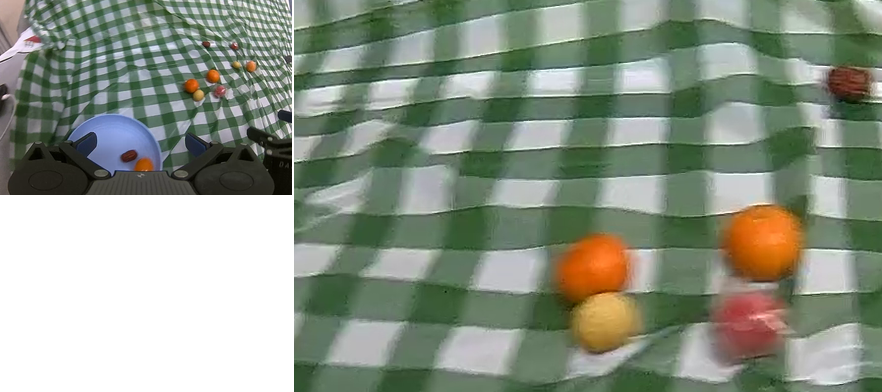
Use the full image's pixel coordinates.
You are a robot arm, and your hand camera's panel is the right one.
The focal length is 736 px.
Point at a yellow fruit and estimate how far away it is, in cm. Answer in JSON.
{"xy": [606, 320], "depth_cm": 32.1}
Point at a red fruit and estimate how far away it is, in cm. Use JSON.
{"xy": [748, 325], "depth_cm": 31.1}
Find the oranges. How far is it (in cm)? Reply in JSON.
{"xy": [594, 266], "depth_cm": 33.5}
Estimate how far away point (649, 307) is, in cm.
34.6
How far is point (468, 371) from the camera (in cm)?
31.9
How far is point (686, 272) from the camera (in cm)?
36.2
